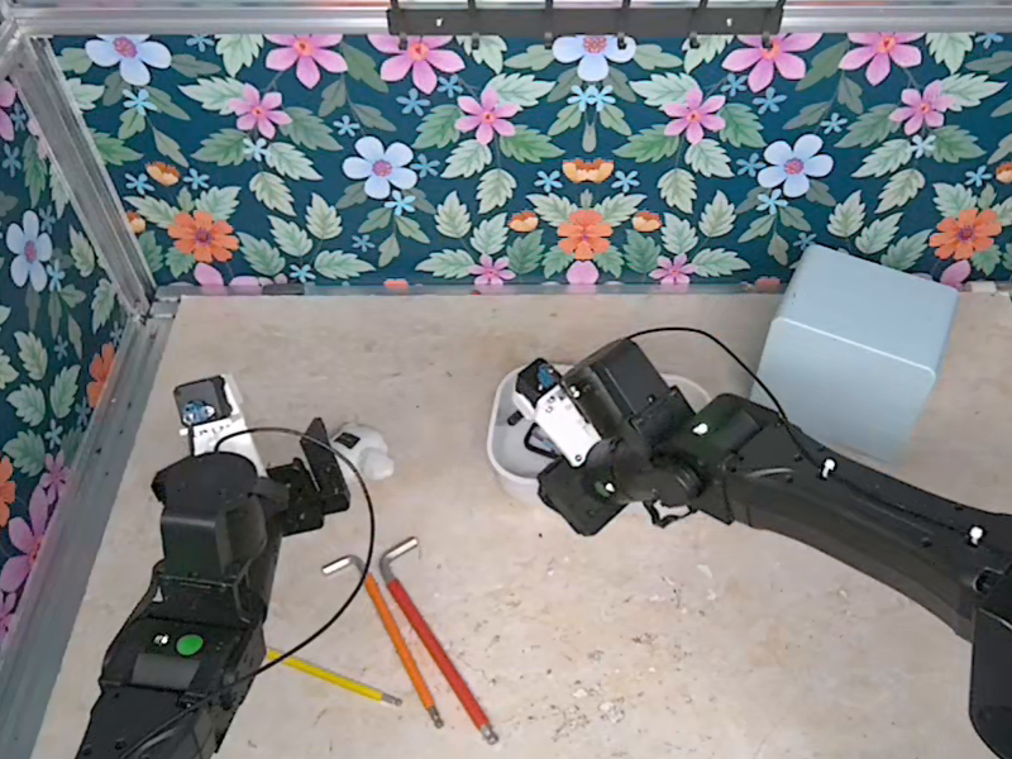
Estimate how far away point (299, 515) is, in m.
0.724
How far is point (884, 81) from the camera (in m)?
1.036
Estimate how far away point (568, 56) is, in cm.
100.7
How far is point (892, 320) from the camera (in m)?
0.987
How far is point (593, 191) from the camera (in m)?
1.152
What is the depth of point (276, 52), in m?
0.998
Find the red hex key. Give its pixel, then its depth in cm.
(387, 562), 97.7 cm
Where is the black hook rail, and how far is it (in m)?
(475, 23), 0.940 m
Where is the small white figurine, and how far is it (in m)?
(371, 457), 1.018 m
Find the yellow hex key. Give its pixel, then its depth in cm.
(337, 682), 89.8 cm
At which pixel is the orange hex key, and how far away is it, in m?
(397, 634), 0.927 m
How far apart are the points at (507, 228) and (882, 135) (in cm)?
46.5
